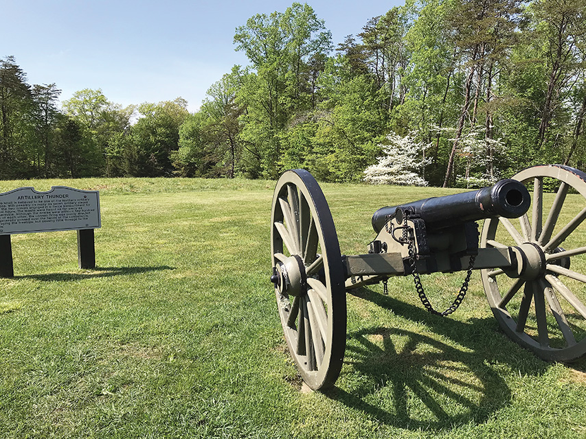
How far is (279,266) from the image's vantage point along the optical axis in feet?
10.1

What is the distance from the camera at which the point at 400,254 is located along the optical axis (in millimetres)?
2796

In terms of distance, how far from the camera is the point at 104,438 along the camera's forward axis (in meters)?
2.42

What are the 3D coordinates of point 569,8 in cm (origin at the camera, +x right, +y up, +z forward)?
(1604, 1223, 2206)

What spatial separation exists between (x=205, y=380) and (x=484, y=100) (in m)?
31.6

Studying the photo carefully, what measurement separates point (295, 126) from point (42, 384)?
33.8m

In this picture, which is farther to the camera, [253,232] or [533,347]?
[253,232]

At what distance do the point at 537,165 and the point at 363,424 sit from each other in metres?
2.48

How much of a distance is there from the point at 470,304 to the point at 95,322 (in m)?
4.19

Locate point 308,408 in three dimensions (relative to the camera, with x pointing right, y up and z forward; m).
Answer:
(0.11, -1.31, 2.67)

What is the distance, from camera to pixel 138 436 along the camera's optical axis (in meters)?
2.43

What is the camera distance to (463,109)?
27.9 metres

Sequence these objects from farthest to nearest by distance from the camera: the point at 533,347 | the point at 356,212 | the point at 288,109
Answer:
the point at 288,109
the point at 356,212
the point at 533,347

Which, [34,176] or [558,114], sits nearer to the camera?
[558,114]

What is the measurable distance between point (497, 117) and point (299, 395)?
103 ft

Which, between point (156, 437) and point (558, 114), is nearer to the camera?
point (156, 437)

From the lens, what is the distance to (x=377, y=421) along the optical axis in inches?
100

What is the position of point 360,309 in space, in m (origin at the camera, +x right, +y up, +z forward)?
(0.78, -1.04, 4.46)

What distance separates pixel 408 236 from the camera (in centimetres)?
269

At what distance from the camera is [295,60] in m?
36.7

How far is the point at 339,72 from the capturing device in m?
34.3

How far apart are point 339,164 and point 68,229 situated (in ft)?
93.4

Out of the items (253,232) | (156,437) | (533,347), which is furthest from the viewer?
(253,232)
